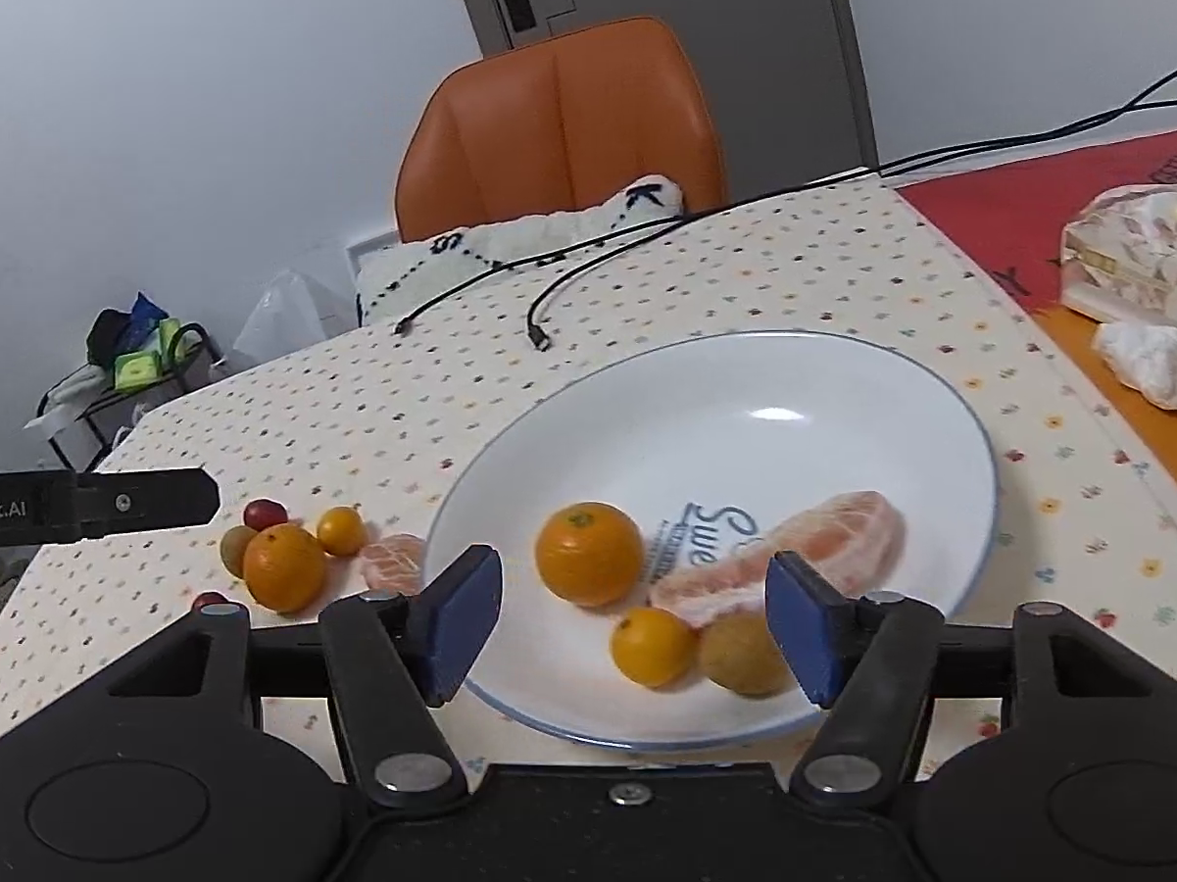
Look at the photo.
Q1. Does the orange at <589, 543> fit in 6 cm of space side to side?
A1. yep

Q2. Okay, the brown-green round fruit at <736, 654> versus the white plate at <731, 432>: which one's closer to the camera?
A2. The brown-green round fruit is closer to the camera.

